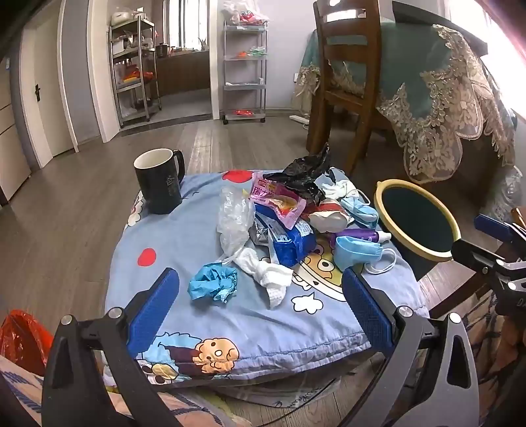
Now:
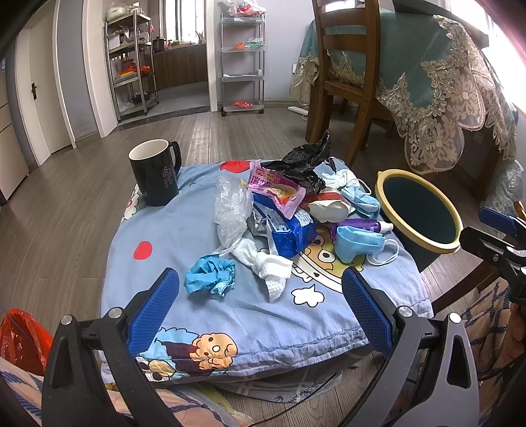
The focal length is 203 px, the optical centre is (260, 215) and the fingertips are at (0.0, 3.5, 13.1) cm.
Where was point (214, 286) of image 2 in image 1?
[217, 293]
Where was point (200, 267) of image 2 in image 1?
[203, 274]
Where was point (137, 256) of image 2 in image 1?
[141, 263]
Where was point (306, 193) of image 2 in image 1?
[306, 205]
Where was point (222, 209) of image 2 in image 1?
[225, 218]
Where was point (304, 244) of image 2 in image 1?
[304, 253]
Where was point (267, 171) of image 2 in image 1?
[269, 183]
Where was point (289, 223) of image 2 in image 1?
[289, 233]
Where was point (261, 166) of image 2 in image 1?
[263, 177]
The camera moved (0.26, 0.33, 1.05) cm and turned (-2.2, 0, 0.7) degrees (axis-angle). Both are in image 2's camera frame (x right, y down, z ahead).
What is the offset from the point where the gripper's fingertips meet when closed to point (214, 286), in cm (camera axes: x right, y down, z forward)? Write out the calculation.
Match in image 1: (217, 293)
Lens distortion: small
With the camera's turn undone = (217, 293) rotated by (2.2, 0, -0.7) degrees = (218, 285)
Disparity in x = 218 − 214 = 4 px, too small to triangulate
Depth ≈ 23.3 cm
Right of the camera ≈ -5.7 cm
Down from the camera ≈ 8.7 cm
Offset = (right, down, depth) − fingertips = (-5.7, 8.7, 23.3) − (0.0, 3.5, 13.1) = (-5.7, 5.2, 10.2) cm
Between the fingers? no
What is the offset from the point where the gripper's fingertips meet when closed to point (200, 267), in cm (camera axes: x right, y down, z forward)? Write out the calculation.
Match in image 1: (203, 274)
Lens distortion: small
With the camera's turn undone = (203, 274) rotated by (2.2, 0, -0.7) degrees = (204, 266)
Disparity in x = 204 − 200 = 4 px, too small to triangulate
Depth ≈ 23.4 cm
Right of the camera ≈ -7.4 cm
Down from the camera ≈ 6.3 cm
Offset = (right, down, depth) − fingertips = (-7.4, 6.3, 23.4) − (0.0, 3.5, 13.1) = (-7.4, 2.8, 10.3) cm
Between the fingers? no
